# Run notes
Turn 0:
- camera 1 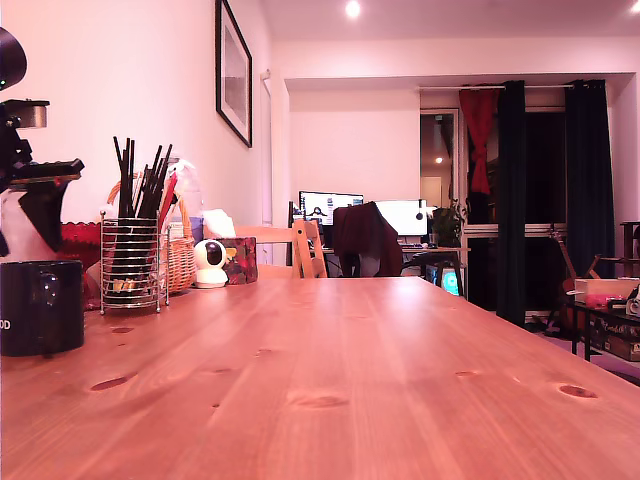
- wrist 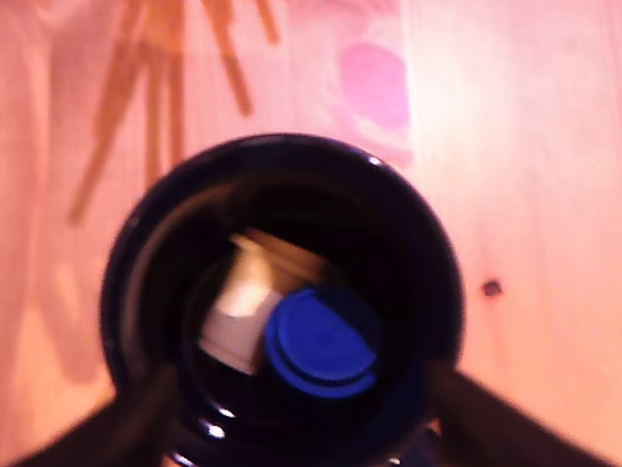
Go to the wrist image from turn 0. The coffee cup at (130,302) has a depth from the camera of 156 mm.
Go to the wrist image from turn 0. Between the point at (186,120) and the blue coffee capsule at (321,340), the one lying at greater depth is the point at (186,120).
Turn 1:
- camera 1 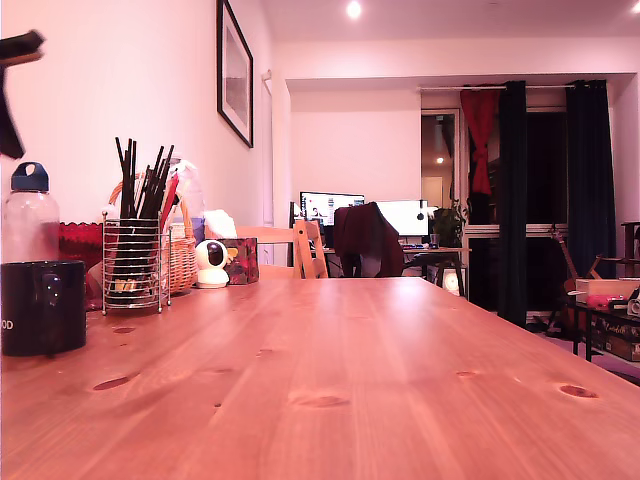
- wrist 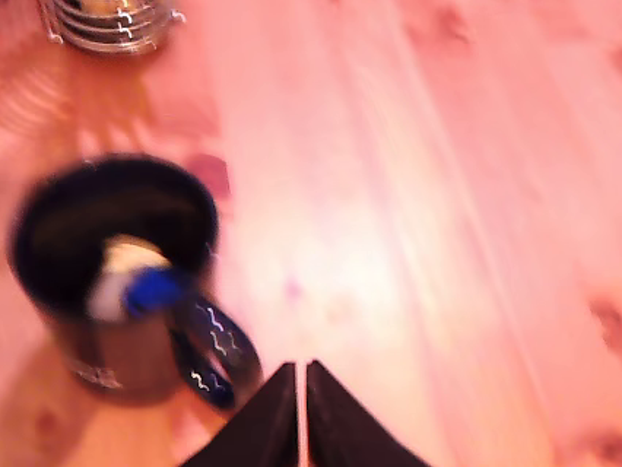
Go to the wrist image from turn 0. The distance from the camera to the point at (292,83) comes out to 264 mm.
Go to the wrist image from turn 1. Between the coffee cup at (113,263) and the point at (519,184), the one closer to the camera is the coffee cup at (113,263).
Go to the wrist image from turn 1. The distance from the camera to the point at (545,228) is 405 mm.
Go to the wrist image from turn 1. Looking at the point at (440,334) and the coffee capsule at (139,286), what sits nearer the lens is the coffee capsule at (139,286).
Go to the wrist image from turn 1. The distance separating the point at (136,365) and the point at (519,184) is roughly 264 mm.
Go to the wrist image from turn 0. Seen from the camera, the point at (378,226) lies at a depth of 178 mm.
